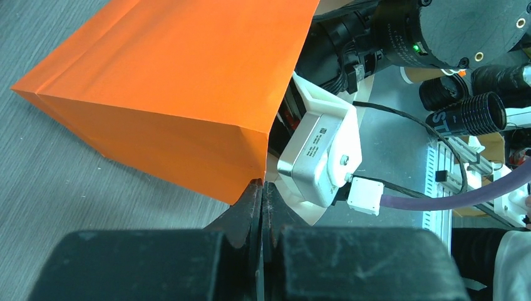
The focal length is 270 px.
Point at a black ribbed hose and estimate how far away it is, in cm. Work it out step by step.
Pixel: (466, 116)
Endpoints: (461, 101), (470, 134)
Span in the image = sqrt((470 - 461)^2 + (134 - 101)^2) = 34 px
Physical span ≈ 7.9 cm
Distance = focal length * physical span / span in the image = 270 * 7.9 / 34 = 62.7 cm
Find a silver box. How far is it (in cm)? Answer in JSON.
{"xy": [320, 153], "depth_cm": 13.8}
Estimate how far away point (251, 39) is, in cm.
14.9
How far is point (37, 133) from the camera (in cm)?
29.1
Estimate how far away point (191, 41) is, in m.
0.17
